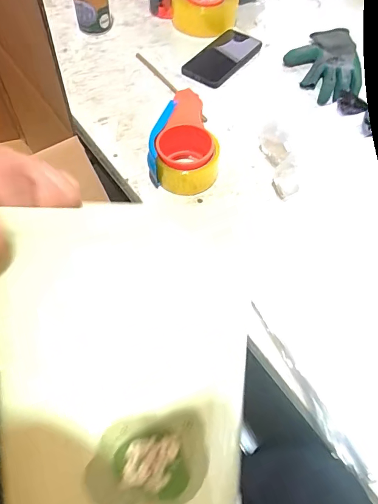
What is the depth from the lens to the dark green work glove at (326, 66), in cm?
72.6
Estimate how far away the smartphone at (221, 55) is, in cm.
72.8
